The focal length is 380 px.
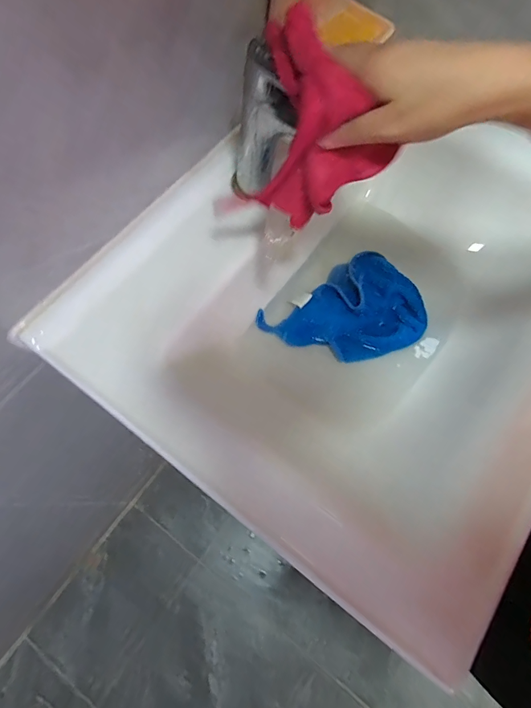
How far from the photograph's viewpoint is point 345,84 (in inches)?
10.26

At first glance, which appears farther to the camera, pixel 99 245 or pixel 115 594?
pixel 115 594

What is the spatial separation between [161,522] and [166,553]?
8.2 centimetres

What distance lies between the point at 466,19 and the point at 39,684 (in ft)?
5.02

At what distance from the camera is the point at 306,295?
0.52m

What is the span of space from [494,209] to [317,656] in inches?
43.38

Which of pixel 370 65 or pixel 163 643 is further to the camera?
pixel 163 643

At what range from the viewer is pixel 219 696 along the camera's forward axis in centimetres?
94.7

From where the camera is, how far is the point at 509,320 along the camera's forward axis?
45.9 centimetres

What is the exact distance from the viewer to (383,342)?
496 millimetres

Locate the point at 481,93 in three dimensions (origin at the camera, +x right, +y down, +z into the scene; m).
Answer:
(0.131, -0.158, 0.229)

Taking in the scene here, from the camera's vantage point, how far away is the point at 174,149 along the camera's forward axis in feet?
1.35

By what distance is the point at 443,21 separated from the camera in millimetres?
473

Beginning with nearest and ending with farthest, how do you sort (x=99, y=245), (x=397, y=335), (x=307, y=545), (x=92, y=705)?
(x=307, y=545) < (x=99, y=245) < (x=397, y=335) < (x=92, y=705)

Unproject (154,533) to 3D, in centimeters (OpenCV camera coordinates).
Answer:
(-31.2, 50.1, 105.5)

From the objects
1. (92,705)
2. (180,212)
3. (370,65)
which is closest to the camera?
(370,65)

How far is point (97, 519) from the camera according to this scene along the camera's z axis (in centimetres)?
102.3

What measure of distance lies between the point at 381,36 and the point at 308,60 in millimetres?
246

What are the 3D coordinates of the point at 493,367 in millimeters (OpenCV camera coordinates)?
(280, 16, 464)

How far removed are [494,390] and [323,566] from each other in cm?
30.4

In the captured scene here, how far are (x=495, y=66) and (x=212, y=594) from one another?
118.1cm

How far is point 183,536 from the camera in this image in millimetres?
1067
